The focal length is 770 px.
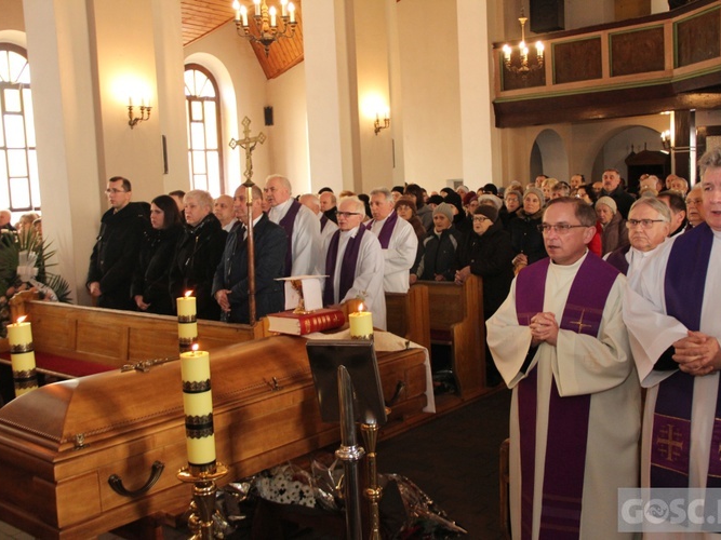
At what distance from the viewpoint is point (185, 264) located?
233 inches

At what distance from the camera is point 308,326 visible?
382cm

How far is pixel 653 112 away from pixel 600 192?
402cm

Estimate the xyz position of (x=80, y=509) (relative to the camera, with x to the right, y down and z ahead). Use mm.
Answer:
(-937, 801, 2581)

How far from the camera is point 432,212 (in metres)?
8.03

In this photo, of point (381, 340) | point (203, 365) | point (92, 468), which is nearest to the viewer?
point (203, 365)

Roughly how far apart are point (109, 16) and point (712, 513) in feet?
23.9

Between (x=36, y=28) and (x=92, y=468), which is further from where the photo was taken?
(x=36, y=28)

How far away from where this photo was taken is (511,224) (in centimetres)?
727

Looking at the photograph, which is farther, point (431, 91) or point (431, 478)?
point (431, 91)

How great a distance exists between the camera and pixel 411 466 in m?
4.75

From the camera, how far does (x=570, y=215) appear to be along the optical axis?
3137 millimetres

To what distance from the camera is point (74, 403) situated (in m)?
2.76

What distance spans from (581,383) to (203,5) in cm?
1534

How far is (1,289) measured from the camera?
6945 mm

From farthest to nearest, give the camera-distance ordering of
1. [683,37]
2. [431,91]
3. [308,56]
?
[431,91], [683,37], [308,56]

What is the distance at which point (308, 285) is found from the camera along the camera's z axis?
13.3ft

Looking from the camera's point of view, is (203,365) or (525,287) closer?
(203,365)

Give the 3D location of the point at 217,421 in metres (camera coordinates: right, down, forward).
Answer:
(-0.56, 0.60, 3.05)

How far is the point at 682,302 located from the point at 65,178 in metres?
6.53

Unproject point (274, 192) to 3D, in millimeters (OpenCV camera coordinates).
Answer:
(-691, -618, 6176)

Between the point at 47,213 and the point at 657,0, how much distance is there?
1445 centimetres

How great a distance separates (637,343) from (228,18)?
1685 cm
